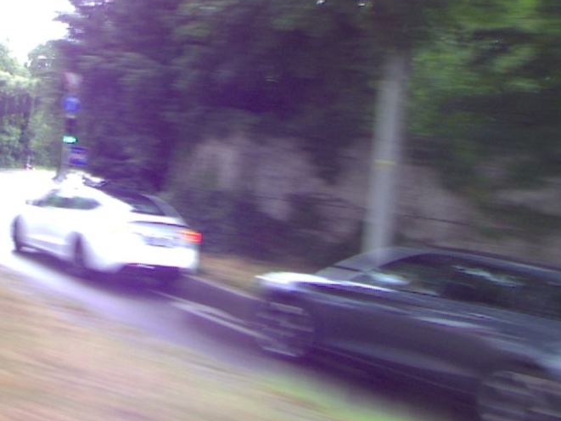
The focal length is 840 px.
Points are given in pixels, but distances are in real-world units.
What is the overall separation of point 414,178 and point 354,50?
2836 mm

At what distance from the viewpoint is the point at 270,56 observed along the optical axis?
17.9 meters

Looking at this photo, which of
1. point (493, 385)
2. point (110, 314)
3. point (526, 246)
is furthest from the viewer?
point (526, 246)

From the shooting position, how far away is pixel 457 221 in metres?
16.0

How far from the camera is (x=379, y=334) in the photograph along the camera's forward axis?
8.23 m

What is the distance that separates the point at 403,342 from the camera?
26.7ft

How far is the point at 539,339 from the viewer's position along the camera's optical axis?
7333mm

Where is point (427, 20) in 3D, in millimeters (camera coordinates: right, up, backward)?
(2265, 2959, -14373)

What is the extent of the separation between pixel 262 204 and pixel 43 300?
372 inches

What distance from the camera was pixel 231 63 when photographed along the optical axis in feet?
56.6

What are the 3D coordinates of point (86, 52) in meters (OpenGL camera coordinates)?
(-4.71, 3.74, -20.06)

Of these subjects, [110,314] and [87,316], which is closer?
[87,316]

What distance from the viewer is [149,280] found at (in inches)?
549

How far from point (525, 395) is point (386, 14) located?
884cm

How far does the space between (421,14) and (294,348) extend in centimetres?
671

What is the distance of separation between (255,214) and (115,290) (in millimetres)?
5831

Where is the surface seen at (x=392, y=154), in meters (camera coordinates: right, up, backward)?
(1.87, 0.96, -15.66)

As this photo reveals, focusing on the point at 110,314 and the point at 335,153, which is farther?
the point at 335,153

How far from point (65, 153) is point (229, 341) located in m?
20.5

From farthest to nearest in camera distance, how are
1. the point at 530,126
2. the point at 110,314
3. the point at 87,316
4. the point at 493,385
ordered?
1. the point at 530,126
2. the point at 110,314
3. the point at 87,316
4. the point at 493,385

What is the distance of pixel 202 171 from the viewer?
60.1 feet

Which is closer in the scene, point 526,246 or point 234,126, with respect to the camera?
point 526,246

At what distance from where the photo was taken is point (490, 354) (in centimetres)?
759
